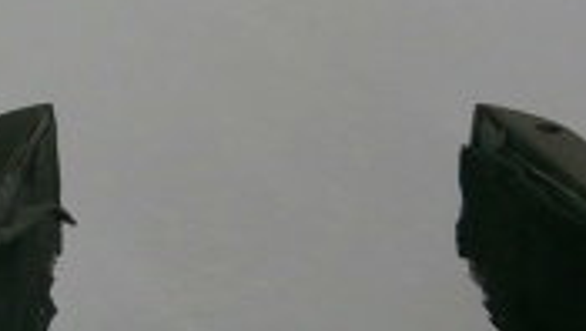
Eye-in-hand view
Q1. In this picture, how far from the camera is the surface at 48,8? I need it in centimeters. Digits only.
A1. 24.7

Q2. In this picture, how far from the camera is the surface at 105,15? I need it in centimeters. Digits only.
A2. 24.7

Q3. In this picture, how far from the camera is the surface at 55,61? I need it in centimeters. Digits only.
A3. 23.6

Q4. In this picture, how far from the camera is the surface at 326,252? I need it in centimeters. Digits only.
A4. 21.0

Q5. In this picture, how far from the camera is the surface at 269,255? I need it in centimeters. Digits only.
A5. 20.8

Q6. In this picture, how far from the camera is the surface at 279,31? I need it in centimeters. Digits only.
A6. 24.7

